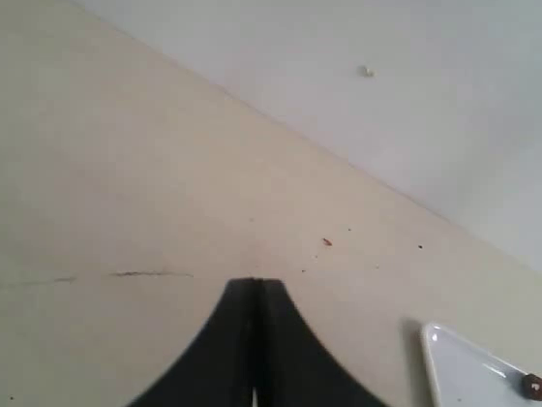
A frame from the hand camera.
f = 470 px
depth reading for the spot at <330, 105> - 0.62 m
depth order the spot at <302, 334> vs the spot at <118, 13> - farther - the spot at <118, 13>
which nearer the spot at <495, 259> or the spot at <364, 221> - the spot at <364, 221>
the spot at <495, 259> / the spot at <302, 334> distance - 0.70 m
